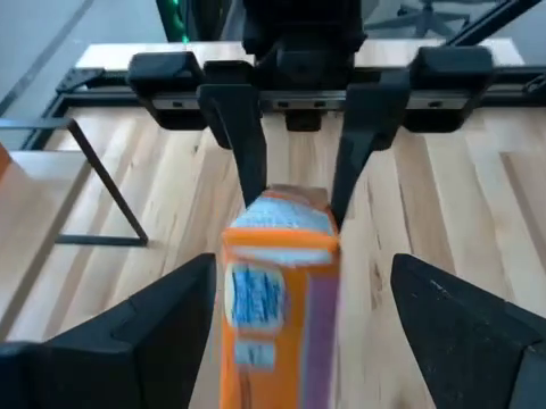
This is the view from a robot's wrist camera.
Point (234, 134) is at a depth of 0.183 m.
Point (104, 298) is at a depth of 0.388 m.
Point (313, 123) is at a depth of 0.228 m.
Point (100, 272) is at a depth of 0.406 m.
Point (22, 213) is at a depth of 0.273 m.
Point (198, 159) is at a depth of 0.504 m.
